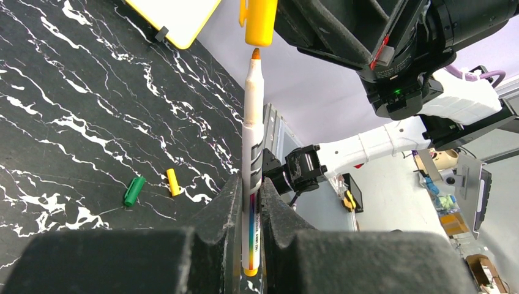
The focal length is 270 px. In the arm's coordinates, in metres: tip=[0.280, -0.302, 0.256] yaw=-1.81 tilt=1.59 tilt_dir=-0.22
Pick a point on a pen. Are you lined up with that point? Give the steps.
Pen: pixel (252, 123)
Where the gripper would land if it went straight down: (69, 267)
Offset right in the image ~ -0.035 m (as if seen from straight overhead; perspective puts the point's pixel right of the landing spot)
Offset up in the image ~ 0.001 m
Image right, in the arm's axes = (cos(yaw), sin(yaw)) = (cos(-1.81), sin(-1.81)) = (-0.237, -0.972)
Image up, in the arm's axes = (-sin(yaw), cos(yaw)) = (0.972, -0.237)
Move = offset right * image right + offset up * image up = -0.035 * (-0.237, -0.972) + 0.001 * (0.972, -0.237) = (0.009, 0.034) m
Target = tip + move = (0.280, -0.302) + (0.009, 0.034) = (0.289, -0.268) m
Distance to move = sqrt(0.009**2 + 0.034**2) = 0.035 m
Lined up (within 0.02 m)? 0.035 >= 0.02, so no
